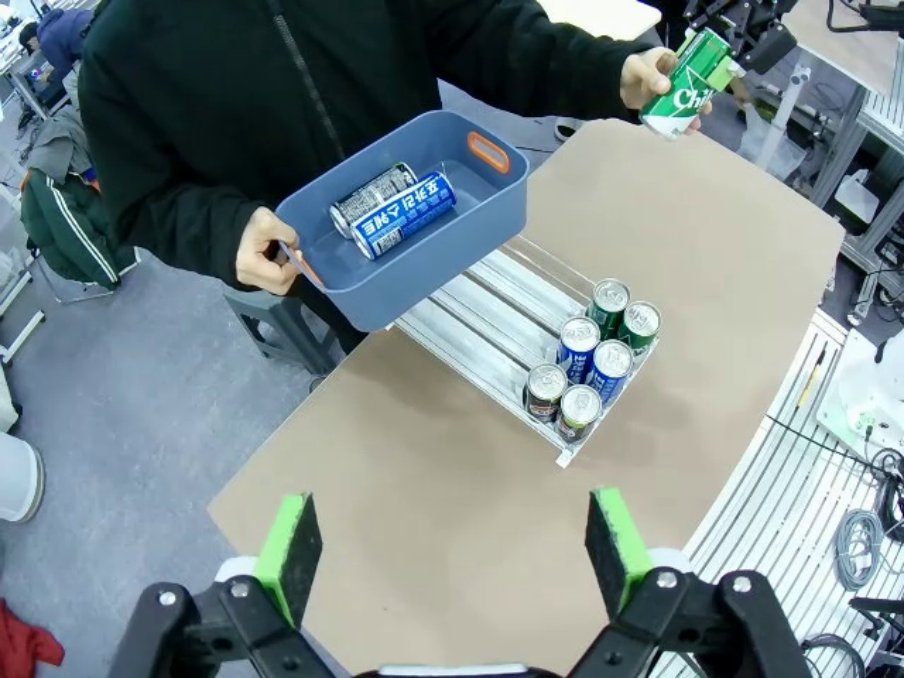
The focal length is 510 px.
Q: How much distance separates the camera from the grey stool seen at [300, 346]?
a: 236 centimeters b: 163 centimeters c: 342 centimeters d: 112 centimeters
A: b: 163 centimeters
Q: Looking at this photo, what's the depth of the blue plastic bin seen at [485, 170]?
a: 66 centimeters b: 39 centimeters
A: a: 66 centimeters
